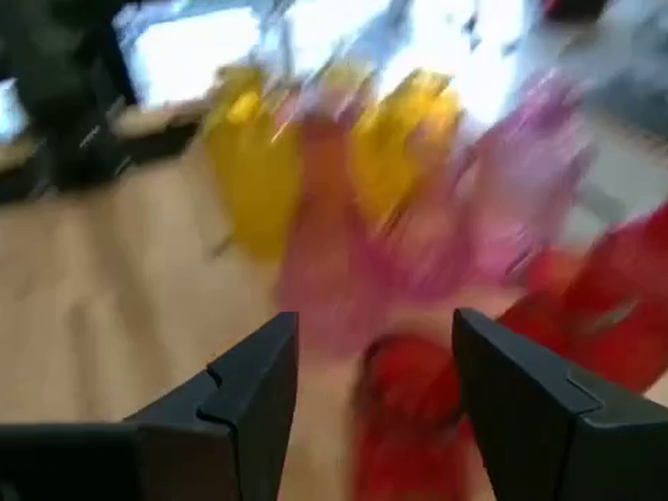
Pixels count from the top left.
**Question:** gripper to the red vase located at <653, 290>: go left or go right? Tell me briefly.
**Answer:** Right, that's it.

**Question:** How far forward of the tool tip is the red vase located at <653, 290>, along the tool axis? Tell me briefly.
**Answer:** That'd be 6.9 cm.

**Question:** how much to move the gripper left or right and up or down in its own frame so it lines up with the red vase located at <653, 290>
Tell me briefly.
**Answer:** It's 11.7 cm right and 2.3 cm down.

